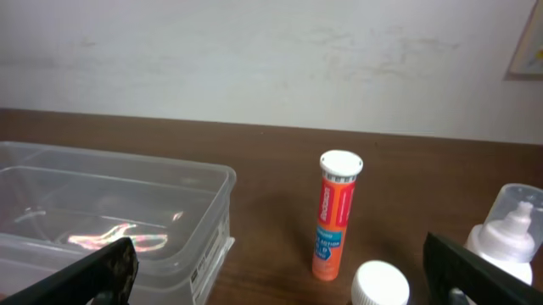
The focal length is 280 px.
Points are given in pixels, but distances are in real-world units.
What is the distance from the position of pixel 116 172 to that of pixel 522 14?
0.660 m

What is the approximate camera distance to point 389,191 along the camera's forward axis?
0.413 metres

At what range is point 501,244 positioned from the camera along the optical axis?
0.181m

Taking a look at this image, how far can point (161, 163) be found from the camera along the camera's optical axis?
0.959ft

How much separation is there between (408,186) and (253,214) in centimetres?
24.4

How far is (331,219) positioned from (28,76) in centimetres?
81.6

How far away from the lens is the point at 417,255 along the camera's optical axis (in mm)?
87

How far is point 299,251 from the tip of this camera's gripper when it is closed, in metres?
0.234

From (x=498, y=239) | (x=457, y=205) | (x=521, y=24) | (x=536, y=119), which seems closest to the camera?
(x=498, y=239)

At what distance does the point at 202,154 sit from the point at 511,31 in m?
0.578

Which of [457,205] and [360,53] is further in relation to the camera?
[360,53]

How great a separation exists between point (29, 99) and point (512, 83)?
3.569 ft

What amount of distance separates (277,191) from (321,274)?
0.510 ft

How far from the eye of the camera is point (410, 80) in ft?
1.734

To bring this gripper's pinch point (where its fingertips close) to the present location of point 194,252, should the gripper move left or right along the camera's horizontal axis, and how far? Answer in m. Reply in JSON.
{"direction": "left", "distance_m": 0.056}

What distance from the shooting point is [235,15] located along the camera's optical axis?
529 millimetres

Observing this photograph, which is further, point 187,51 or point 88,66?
point 88,66

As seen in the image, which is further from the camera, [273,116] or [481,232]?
[273,116]

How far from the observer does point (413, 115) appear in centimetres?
56.0

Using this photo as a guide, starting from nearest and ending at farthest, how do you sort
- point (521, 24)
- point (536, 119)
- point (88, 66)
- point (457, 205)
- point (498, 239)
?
point (498, 239) → point (457, 205) → point (521, 24) → point (536, 119) → point (88, 66)

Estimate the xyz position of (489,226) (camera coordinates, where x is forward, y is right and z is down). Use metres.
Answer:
(0.190, 0.154, 0.053)

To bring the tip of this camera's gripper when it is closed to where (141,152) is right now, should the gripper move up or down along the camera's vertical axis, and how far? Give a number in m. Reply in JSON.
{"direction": "up", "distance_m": 0.034}

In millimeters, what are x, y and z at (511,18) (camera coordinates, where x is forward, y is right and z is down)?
(458, 405, -224)

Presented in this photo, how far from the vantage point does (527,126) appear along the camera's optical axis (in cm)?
53.3

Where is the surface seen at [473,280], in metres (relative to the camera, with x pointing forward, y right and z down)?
(0.065, 0.049, 0.031)

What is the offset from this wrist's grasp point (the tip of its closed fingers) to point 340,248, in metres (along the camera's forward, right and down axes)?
(0.167, 0.069, 0.058)

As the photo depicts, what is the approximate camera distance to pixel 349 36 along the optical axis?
1.677 ft
